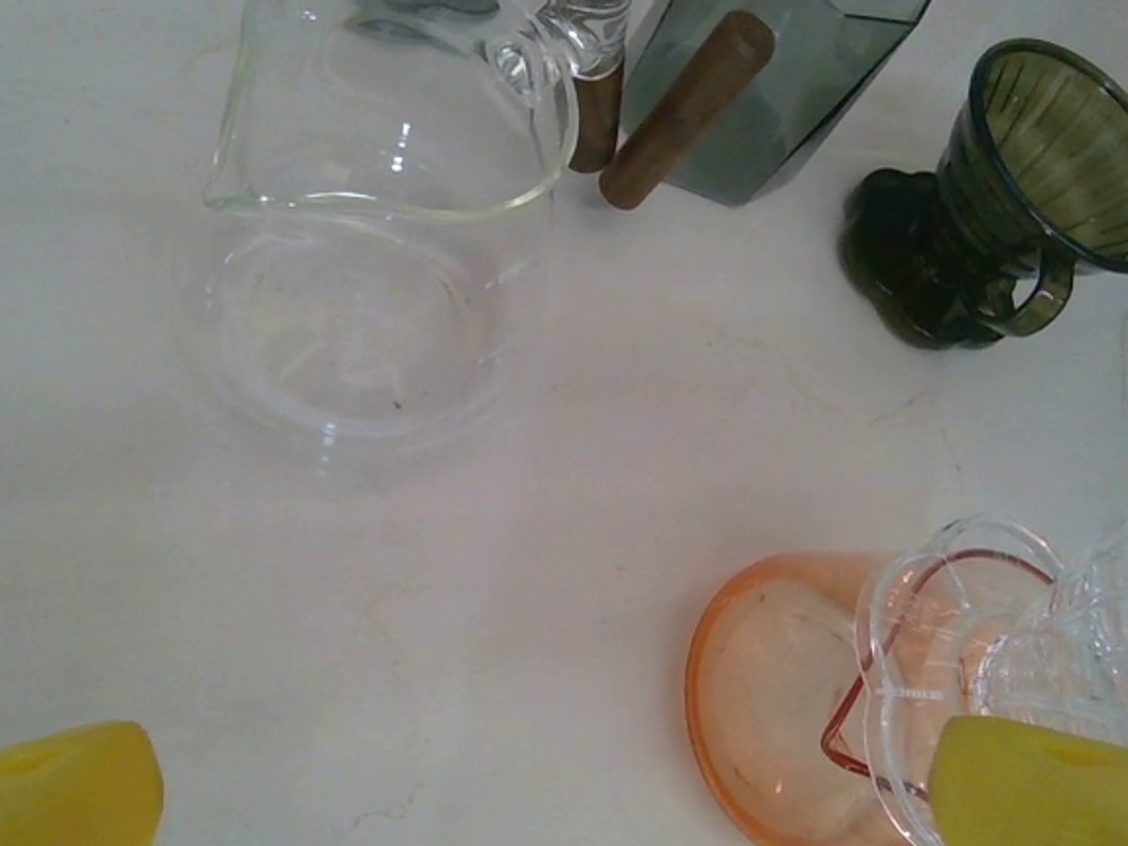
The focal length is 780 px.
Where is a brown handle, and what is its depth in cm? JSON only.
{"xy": [737, 50], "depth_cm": 23.5}
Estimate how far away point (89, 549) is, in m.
0.216
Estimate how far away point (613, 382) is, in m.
0.290
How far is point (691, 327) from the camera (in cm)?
31.0
